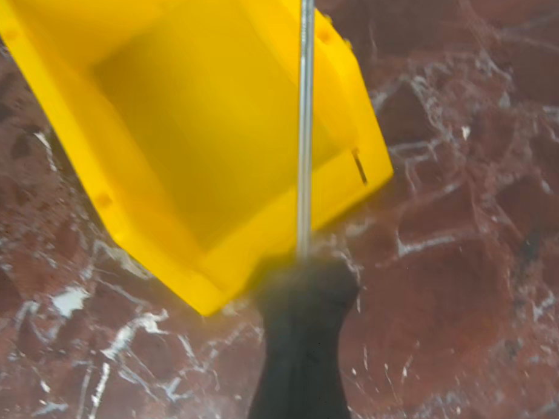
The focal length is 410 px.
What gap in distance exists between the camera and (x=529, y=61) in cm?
23.9

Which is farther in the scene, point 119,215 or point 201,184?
point 201,184

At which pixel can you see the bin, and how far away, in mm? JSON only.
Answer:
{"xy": [178, 95], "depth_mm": 258}

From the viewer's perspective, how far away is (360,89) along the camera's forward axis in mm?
175

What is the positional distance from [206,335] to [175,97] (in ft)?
0.448

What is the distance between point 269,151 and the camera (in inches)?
9.63

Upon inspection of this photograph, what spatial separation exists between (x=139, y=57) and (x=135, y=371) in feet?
0.590

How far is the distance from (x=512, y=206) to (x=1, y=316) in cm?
30.8

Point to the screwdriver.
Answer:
[298,378]

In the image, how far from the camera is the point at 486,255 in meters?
0.225

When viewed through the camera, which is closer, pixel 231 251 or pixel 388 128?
pixel 231 251

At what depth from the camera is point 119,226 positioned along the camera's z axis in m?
0.170

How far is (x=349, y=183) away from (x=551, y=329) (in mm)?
135

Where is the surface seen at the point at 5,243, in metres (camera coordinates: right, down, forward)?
(-0.170, 0.020, 0.261)

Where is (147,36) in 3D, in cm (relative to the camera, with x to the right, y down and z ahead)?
(-8.5, -10.4, 26.7)

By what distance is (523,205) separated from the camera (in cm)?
22.6

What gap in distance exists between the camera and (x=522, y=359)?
0.214 metres

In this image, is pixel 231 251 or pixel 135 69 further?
pixel 135 69

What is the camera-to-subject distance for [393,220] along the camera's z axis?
23.4 centimetres
